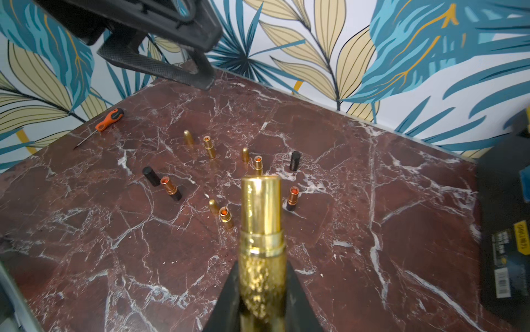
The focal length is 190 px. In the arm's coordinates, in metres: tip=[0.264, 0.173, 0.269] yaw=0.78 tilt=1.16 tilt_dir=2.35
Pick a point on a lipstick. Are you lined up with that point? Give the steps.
Lipstick: at (262, 224)
Spot straight below the gripper: (261, 270)
Offset right in the picture ≈ 0.000 m
Offset up in the picture ≈ 0.006 m
Picture right, in the arm's axes = (cos(yaw), sin(yaw)) = (cos(0.78), sin(0.78)) = (0.711, 0.703)
Picture up, in the arm's axes = (-sin(yaw), cos(yaw)) = (-0.703, 0.711)
Move = offset right × picture right + offset up × picture up = 0.000 × (0.711, 0.703) + 0.006 × (-0.703, 0.711) = (-0.004, 0.004) m
Goal = tip + move = (0.264, 0.173) + (-0.004, 0.004) = (0.260, 0.177) m
Distance to move = √((-0.004)² + 0.004²) = 0.006 m
Lined up (within 0.02 m)? 0.006 < 0.02, so yes
